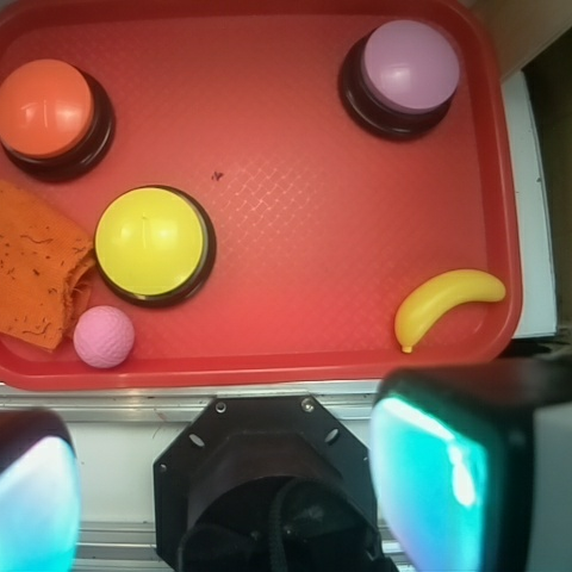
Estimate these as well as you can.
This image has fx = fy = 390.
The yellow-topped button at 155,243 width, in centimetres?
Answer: Close to 7.9 cm.
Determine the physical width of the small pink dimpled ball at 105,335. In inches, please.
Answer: I'd put it at 1.5 in.
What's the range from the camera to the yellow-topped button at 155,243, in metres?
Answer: 0.251 m.
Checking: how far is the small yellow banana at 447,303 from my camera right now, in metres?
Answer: Looks like 0.264 m.
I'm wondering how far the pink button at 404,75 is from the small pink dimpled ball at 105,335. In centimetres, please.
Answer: Approximately 26.6 cm.
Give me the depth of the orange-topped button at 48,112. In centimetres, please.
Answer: About 25.5 cm.
